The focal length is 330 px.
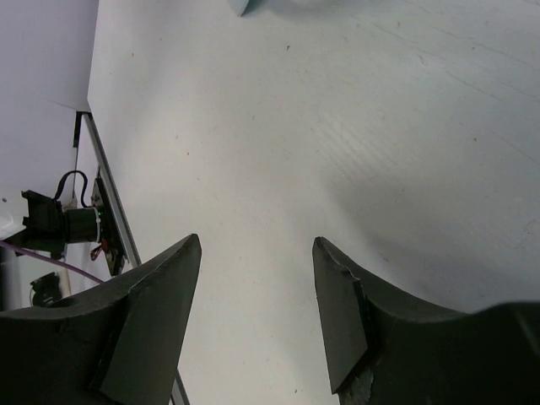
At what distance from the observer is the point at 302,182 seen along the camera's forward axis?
210mm

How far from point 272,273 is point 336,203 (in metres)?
0.077

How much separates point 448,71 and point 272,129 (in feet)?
0.386

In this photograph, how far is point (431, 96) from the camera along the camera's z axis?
14.5cm

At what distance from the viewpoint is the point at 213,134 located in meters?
0.294

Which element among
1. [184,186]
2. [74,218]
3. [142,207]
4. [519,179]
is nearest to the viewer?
[519,179]

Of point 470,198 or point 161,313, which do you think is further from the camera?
point 470,198

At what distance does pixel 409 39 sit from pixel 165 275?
0.481 ft

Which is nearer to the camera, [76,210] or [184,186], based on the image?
[184,186]

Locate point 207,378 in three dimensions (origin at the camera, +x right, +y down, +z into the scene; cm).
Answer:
(-6.1, 16.7, 32.2)

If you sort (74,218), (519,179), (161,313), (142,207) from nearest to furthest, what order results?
(161,313), (519,179), (142,207), (74,218)

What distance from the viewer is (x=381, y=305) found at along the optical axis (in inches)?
2.89

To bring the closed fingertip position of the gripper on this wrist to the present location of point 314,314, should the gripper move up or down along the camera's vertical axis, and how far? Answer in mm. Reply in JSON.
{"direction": "down", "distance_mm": 50}

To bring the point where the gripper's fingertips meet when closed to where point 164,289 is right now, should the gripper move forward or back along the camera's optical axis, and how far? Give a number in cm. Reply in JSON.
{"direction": "back", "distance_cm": 4.9}

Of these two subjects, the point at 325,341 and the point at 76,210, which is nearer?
the point at 325,341

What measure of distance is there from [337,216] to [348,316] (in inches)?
4.12

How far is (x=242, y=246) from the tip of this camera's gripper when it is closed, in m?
0.118

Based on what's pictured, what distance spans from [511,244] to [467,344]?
0.350 ft

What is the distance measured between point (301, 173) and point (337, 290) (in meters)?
0.119

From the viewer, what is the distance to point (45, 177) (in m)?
0.826

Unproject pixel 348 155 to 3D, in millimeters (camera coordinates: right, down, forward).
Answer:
(43, -28, 181)

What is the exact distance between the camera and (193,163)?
0.327 m

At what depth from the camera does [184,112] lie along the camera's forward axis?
33.9 cm

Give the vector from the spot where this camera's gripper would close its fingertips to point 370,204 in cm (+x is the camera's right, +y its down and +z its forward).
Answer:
(5.8, -1.8, 2.2)

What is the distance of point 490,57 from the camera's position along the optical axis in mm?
127

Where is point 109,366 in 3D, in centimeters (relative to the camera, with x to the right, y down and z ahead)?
(-3.3, 3.3, 6.7)

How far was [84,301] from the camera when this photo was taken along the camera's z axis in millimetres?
74
